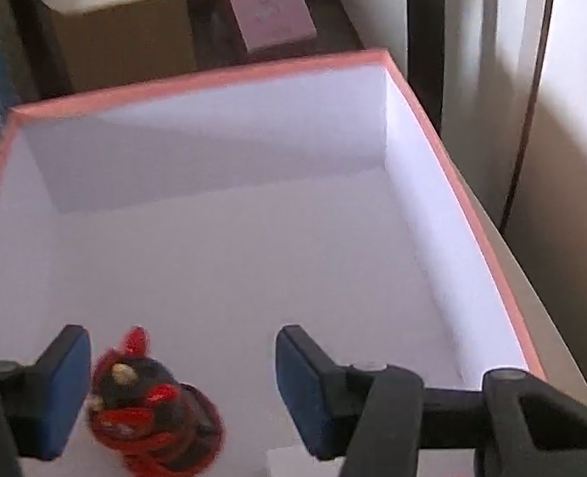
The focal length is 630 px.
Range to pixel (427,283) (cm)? 46.7
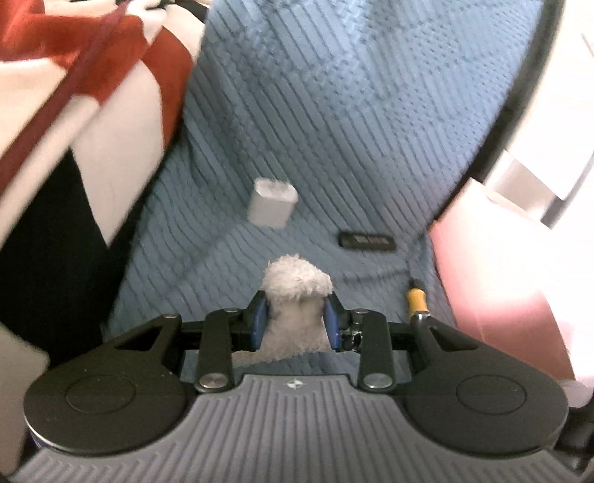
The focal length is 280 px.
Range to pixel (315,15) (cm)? 20.6
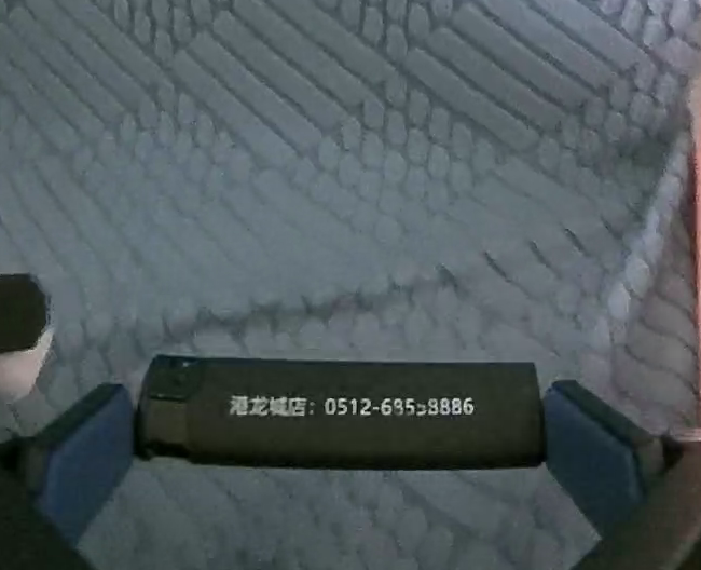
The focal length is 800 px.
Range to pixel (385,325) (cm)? 26.9
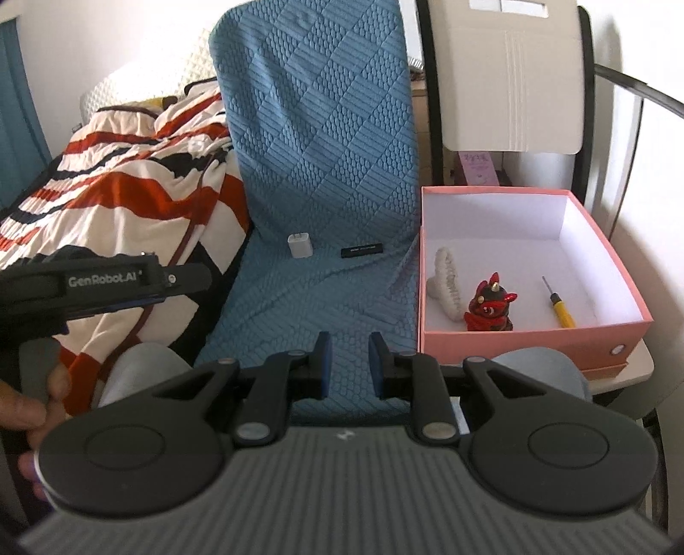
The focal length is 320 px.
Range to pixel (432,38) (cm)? 39.9
